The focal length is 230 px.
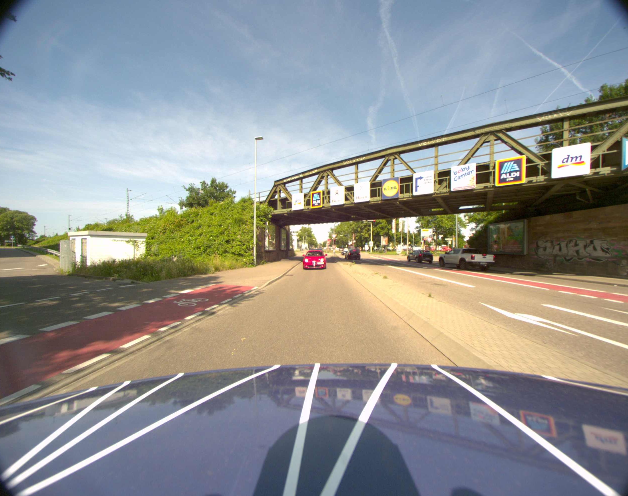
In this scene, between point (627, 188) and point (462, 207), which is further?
point (462, 207)

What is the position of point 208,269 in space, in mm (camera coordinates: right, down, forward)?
(-5873, 1184, 12724)

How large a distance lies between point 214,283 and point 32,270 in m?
16.3

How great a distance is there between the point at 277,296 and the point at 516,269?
20963 mm

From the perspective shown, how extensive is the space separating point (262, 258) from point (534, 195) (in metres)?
20.7

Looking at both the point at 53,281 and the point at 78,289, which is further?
the point at 53,281

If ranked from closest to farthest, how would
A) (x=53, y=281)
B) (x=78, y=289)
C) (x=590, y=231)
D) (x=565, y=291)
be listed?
1. (x=78, y=289)
2. (x=565, y=291)
3. (x=53, y=281)
4. (x=590, y=231)

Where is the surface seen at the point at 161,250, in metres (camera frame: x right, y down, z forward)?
(-12.07, 0.18, 18.23)

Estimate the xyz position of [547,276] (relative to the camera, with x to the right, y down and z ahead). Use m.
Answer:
(15.55, 1.89, 14.83)

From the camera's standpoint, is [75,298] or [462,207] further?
[462,207]

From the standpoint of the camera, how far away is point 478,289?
9.68m

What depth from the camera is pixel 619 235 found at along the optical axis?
12213 millimetres

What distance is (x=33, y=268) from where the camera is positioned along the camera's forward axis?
1722 cm

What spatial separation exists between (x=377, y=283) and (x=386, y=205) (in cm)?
1190

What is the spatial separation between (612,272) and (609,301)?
7.90 meters

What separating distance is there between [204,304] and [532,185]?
1657 centimetres

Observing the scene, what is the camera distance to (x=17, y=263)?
1974cm

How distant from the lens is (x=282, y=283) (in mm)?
11153

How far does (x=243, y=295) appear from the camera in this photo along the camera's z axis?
8216mm

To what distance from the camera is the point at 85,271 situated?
12.2 metres

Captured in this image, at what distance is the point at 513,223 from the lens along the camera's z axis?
61.5 ft

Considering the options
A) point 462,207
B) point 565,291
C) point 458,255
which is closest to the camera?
point 565,291

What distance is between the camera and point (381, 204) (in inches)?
661
